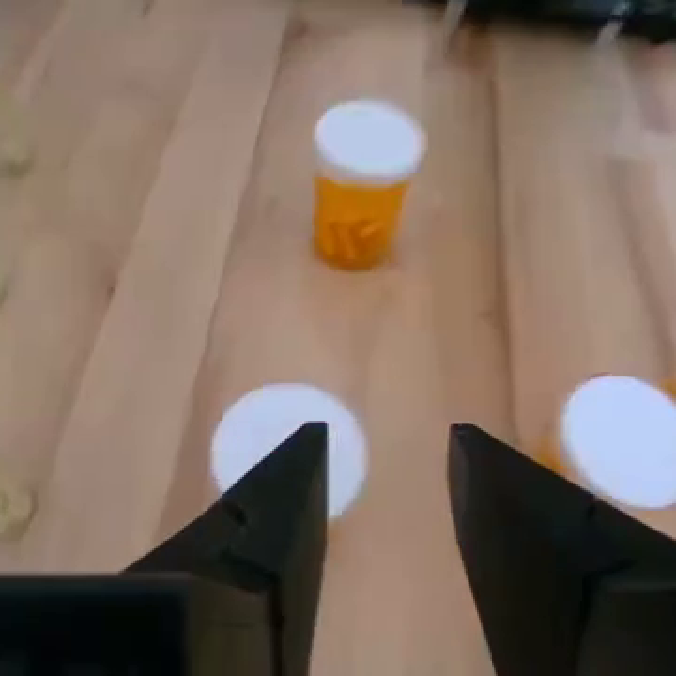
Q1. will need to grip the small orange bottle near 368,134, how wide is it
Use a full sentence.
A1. Side to side, the width of the small orange bottle near 368,134 is about 38 mm.

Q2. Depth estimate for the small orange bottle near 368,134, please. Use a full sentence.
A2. The range from the camera to the small orange bottle near 368,134 is 251 mm.

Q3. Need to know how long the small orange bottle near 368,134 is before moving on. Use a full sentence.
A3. The span of the small orange bottle near 368,134 along its longest direction is 76 mm.

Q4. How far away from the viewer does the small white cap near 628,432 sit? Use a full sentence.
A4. From the lens, the small white cap near 628,432 is about 191 mm away.

